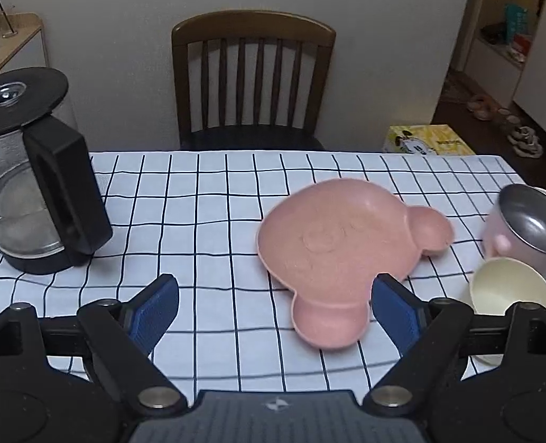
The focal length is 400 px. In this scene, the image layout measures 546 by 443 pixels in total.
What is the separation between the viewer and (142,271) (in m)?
0.388

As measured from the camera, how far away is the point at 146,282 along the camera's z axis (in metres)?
0.378

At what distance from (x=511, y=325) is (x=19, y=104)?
35.7 centimetres

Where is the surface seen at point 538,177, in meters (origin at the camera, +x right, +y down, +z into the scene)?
(1.521, -0.223, 1.889)

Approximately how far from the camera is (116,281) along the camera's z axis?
374mm

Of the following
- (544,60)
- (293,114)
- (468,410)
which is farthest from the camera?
(544,60)

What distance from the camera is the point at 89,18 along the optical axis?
88.5cm

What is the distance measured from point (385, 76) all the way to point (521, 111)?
65.53 inches

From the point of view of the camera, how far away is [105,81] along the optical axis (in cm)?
103.0

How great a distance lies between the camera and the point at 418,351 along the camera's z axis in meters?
0.077

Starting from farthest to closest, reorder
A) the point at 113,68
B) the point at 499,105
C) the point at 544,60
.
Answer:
the point at 499,105, the point at 544,60, the point at 113,68

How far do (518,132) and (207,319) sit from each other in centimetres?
240.3

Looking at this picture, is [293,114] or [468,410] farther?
[293,114]

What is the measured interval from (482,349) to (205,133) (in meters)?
1.101

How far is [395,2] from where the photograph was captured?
38.78 inches

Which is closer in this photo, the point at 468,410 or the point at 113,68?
the point at 468,410

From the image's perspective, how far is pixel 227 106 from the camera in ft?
3.748

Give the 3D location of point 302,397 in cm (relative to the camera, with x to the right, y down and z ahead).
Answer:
(0.5, 3.0, 6.2)

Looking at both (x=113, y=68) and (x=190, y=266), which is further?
(x=113, y=68)

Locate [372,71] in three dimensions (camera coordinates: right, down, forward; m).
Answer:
(0.310, -0.464, 1.142)

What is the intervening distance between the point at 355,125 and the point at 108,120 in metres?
0.807

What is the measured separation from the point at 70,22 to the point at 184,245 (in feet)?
2.827

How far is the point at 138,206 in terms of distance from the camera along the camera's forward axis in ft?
1.473
